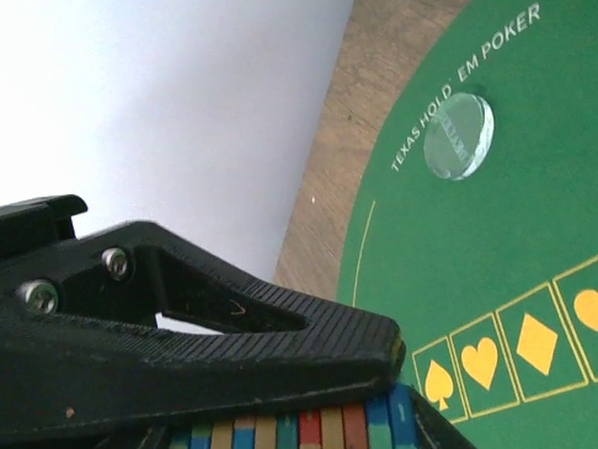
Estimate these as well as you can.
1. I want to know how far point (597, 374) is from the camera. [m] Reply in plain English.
From the lens, point (597, 374) is about 0.236 m away.
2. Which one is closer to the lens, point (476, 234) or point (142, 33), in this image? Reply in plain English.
Of point (476, 234) and point (142, 33), the one in front from the camera's view is point (476, 234).
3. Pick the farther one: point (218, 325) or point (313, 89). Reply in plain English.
Between point (218, 325) and point (313, 89), the more distant from the lens is point (313, 89).
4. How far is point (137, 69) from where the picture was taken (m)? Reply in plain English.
Point (137, 69) lies at roughly 0.574 m from the camera.
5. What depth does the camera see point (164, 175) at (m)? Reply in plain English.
The estimated depth of point (164, 175) from the camera is 0.644 m.
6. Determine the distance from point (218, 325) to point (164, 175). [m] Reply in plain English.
As the crow flies, point (218, 325) to point (164, 175) is 0.571 m.
